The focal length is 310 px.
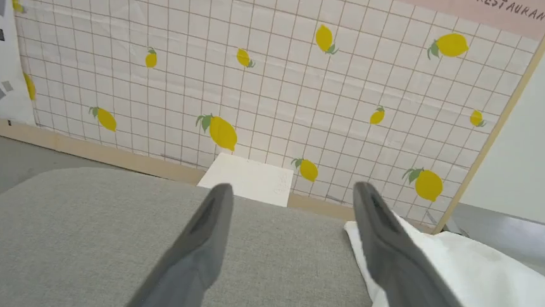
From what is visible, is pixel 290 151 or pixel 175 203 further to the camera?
pixel 290 151

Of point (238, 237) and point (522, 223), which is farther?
point (522, 223)

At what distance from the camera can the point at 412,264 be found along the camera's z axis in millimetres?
80

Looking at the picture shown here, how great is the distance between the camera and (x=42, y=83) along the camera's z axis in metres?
0.892

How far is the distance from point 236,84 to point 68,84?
484mm

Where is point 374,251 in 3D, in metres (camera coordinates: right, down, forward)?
(0.031, 0.030, 0.093)

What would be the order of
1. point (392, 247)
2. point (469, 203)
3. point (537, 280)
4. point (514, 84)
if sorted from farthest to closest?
point (469, 203) > point (514, 84) > point (537, 280) > point (392, 247)

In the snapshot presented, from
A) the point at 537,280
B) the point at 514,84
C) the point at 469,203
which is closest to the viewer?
the point at 537,280

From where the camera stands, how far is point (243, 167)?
868 mm

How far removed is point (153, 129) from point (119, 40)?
0.242 meters

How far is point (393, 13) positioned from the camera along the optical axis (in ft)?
2.268

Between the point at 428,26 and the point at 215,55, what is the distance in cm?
49.9

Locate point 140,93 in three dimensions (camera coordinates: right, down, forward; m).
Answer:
(-0.359, -0.164, 0.863)

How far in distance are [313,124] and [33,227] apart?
0.651 metres

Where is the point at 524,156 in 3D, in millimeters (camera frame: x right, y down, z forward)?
(803, 10, 955)

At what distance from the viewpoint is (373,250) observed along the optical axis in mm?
93

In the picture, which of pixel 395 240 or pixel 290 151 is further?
pixel 290 151

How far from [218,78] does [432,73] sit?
20.52 inches

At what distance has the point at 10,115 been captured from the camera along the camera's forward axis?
96.0 cm

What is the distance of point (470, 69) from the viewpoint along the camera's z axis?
2.345ft

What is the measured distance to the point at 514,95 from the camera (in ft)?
2.379

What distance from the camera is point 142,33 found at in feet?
2.587

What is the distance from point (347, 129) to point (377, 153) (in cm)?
10.8
